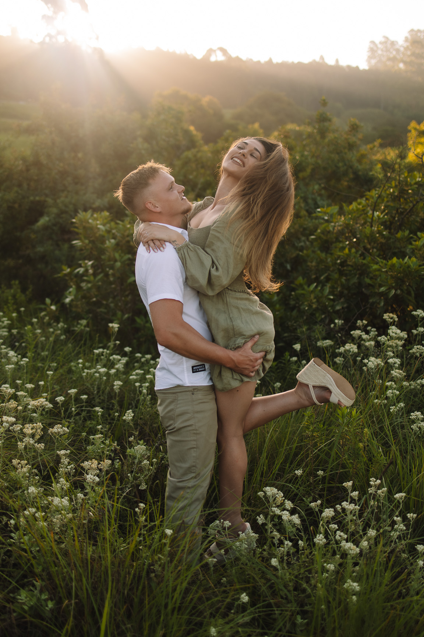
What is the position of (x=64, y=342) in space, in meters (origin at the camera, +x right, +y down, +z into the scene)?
(-1.71, 0.28, 5.24)

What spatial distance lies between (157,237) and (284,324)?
2.89 metres

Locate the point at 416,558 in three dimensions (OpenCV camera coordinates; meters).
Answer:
(0.95, 1.11, 2.13)

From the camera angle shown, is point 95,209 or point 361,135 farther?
point 361,135

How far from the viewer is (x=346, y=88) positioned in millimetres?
72809

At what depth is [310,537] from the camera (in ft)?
7.95

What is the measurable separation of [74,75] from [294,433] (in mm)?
19077

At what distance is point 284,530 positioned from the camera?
98.0 inches

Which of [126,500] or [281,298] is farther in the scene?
[281,298]

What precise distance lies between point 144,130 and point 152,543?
8.02 meters

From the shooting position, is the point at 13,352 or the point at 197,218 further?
the point at 13,352

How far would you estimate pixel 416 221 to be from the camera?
188 inches

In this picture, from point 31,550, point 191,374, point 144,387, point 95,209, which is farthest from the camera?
point 95,209

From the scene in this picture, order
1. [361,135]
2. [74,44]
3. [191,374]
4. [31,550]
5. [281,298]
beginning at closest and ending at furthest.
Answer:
1. [31,550]
2. [191,374]
3. [281,298]
4. [361,135]
5. [74,44]

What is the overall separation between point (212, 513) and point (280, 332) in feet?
8.54

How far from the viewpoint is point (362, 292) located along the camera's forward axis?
4709 millimetres

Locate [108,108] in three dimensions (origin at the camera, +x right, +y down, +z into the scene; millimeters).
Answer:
(-1988, -4023, 8663)

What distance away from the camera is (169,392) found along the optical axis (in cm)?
226

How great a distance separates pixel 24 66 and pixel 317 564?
1527 inches

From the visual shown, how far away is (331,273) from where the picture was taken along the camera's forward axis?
4.74 meters

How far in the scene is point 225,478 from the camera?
241 centimetres

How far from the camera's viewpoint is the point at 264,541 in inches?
95.4

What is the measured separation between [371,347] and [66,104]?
779 centimetres
